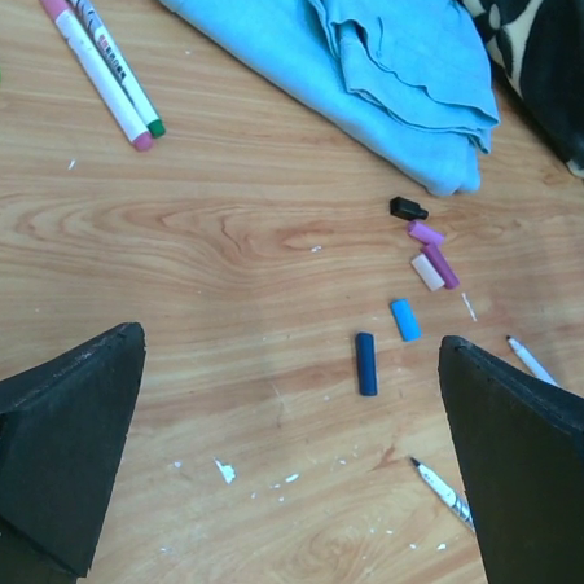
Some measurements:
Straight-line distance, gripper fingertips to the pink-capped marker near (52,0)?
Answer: 0.276 m.
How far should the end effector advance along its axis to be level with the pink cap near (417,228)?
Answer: 0.214 m.
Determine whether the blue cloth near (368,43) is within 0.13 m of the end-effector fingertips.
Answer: Nope.
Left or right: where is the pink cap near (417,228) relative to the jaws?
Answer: Right.
